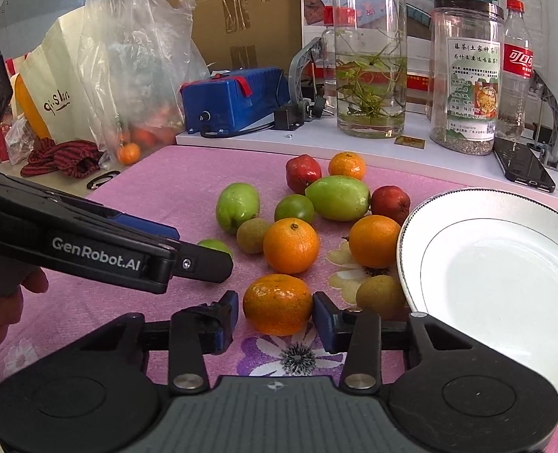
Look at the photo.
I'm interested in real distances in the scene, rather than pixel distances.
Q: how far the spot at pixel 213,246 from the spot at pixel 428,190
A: 22cm.
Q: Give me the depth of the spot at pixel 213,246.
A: 19cm.
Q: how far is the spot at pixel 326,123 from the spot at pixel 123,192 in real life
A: 30cm.
